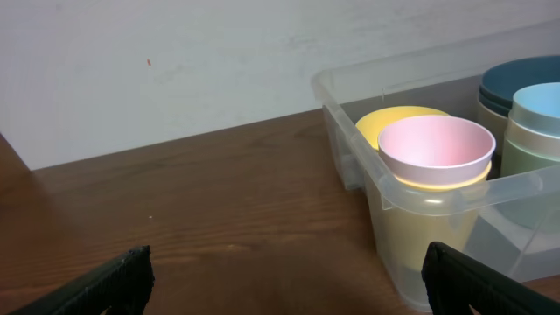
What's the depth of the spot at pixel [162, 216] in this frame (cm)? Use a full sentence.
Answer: The camera is separated from the spot at pixel [162, 216] by 40.7 cm.
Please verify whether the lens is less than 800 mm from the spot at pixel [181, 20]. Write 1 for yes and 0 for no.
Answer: 1
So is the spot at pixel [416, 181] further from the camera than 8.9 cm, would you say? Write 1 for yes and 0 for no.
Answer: 1
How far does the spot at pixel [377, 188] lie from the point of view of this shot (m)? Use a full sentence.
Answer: Seen from the camera, the spot at pixel [377, 188] lies at a depth of 0.177 m.
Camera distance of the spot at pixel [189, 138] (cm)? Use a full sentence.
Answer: In camera coordinates, the spot at pixel [189, 138] has a depth of 62.1 cm.
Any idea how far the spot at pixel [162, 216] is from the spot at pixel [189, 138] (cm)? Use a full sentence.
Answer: distance from the spot at pixel [162, 216] to the spot at pixel [189, 138] is roughly 25.1 cm
